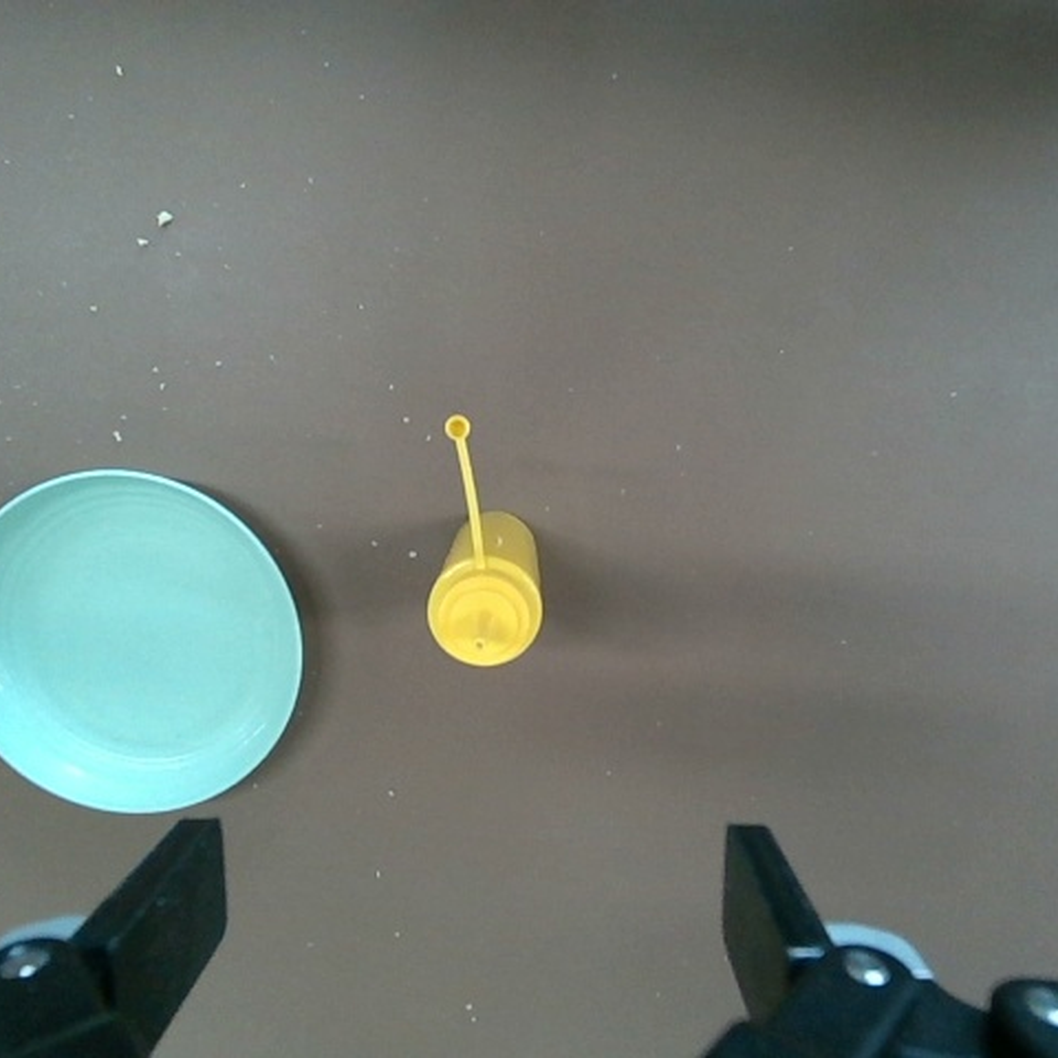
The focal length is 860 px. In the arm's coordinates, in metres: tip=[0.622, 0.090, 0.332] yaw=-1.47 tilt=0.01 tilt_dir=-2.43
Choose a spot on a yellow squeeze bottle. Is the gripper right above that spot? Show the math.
Yellow squeeze bottle: at (486, 605)
Where the gripper would land: (505, 622)
Offset right in the image ≈ -0.007 m
Offset up in the image ≈ 0.008 m
Image right, in the arm's axes = (cos(yaw), sin(yaw)) = (cos(-1.47), sin(-1.47)) = (0.101, -0.995)
Image up, in the arm's axes = (-sin(yaw), cos(yaw)) = (0.995, 0.101)
Move = offset right × image right + offset up × image up = -0.007 × (0.101, -0.995) + 0.008 × (0.995, 0.101) = (0.007, 0.008) m
New position = tip + move = (0.622, 0.090) + (0.007, 0.008) = (0.629, 0.098) m
Distance to move = √(0.007² + 0.008²) = 0.011 m
Lined up (within 0.02 m)? 0.011 < 0.02, so yes
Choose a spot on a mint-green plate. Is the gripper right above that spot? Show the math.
Mint-green plate: at (124, 640)
Where the gripper would land: (505, 622)
Offset right in the image ≈ -0.225 m
Offset up in the image ≈ -0.042 m
Image right, in the arm's axes = (cos(yaw), sin(yaw)) = (cos(-1.47), sin(-1.47)) = (0.101, -0.995)
Image up, in the arm's axes = (-sin(yaw), cos(yaw)) = (0.995, 0.101)
Move = offset right × image right + offset up × image up = -0.225 × (0.101, -0.995) + (-0.042) × (0.995, 0.101) = (-0.065, 0.220) m
New position = tip + move = (0.622, 0.090) + (-0.065, 0.220) = (0.557, 0.310) m
Distance to move = √((-0.065)² + 0.220²) = 0.229 m
Lined up (within 0.02 m)? 0.229 ≥ 0.02, so no
